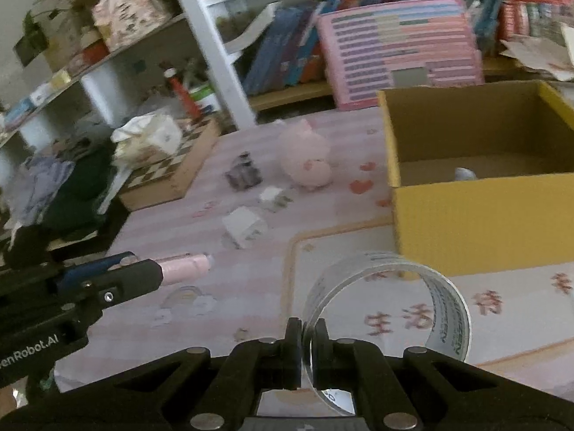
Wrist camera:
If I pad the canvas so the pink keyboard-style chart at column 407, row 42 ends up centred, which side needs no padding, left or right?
left
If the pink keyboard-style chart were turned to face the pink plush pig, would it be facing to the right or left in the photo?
left
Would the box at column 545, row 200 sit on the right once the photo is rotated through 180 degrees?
no
